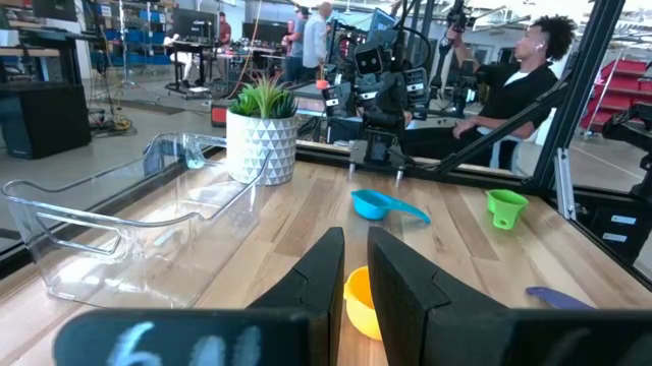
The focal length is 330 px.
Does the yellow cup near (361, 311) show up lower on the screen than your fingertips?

Yes.

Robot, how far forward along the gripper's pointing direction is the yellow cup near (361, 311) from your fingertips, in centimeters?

Around 14.2 cm to go.

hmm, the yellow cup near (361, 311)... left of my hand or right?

Hmm, right.

